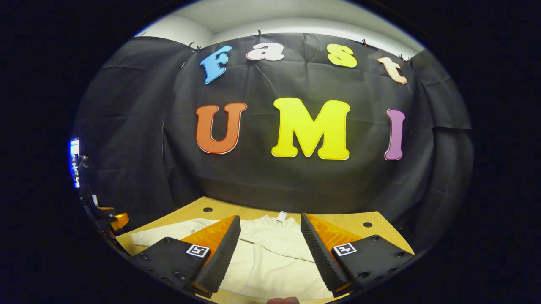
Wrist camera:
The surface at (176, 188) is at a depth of 0.697 meters.
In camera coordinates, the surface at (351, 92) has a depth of 0.538 meters.
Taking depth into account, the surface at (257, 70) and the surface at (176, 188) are 0.955 meters apart.
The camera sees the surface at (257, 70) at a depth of 0.613 meters.
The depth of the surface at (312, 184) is 0.619 meters.
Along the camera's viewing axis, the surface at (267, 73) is 0.610 meters out.
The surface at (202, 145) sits 0.687 meters from the camera.
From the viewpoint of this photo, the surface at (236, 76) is 0.610 meters away.
